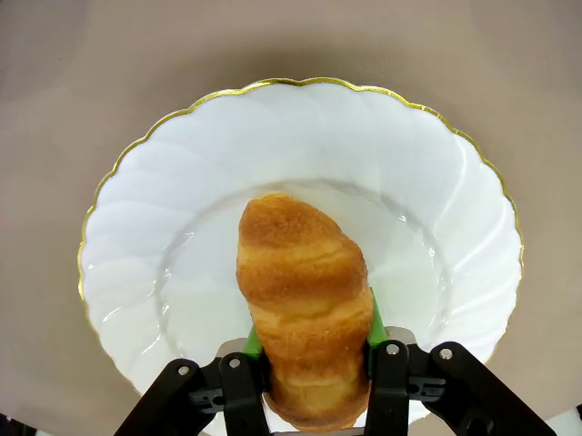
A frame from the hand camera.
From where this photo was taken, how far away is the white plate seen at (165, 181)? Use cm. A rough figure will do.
about 12 centimetres
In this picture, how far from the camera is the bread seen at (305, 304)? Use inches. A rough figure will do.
about 4 inches
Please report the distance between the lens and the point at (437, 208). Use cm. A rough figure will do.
about 13 centimetres
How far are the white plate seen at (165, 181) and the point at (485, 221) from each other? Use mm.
about 135 millimetres
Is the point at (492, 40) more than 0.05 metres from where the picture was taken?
yes
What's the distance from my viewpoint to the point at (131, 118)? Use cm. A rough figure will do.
about 12 centimetres
